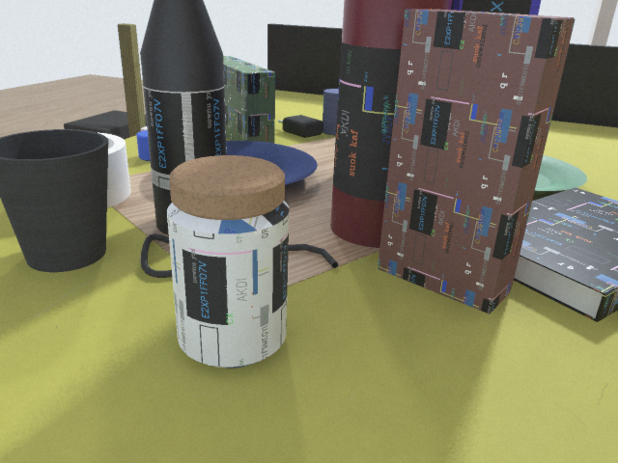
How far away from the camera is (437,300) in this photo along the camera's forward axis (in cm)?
34.8

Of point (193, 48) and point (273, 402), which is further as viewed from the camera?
point (193, 48)

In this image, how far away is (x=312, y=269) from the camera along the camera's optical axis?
378 millimetres

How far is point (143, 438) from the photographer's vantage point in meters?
0.23

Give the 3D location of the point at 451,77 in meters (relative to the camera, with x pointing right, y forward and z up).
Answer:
(0.083, 0.303, 0.090)

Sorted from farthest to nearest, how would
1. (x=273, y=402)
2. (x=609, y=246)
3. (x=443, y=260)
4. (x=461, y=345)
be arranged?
(x=609, y=246) → (x=443, y=260) → (x=461, y=345) → (x=273, y=402)

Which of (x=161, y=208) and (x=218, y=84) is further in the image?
(x=161, y=208)

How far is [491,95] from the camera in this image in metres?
0.29

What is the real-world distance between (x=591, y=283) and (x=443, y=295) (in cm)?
9.2

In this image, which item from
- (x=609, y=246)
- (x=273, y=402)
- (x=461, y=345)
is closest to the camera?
(x=273, y=402)

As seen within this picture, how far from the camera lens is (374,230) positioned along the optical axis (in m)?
0.41

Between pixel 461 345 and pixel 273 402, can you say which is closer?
pixel 273 402

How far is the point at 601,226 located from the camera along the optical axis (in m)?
0.42

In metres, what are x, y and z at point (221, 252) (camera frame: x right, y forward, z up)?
(-0.041, 0.242, -0.010)

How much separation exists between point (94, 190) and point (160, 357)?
0.13 metres

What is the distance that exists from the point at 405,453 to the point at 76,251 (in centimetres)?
25.5

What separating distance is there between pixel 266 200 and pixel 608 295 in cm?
23.0

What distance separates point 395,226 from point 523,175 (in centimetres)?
9.3

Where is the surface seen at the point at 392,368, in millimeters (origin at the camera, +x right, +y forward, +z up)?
(45, 283, -75)

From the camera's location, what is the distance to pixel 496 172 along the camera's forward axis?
0.30 meters

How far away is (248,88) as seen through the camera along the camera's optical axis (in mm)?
606

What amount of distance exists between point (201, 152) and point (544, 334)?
26.6cm

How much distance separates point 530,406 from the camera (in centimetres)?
26.1
